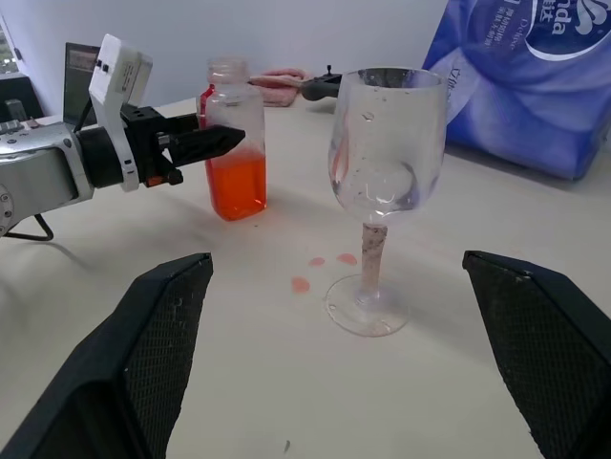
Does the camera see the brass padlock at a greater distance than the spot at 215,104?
I can't spot any brass padlock.
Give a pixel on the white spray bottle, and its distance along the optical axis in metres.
I can't spot any white spray bottle.
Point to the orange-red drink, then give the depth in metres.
238,186, 0.40 meters
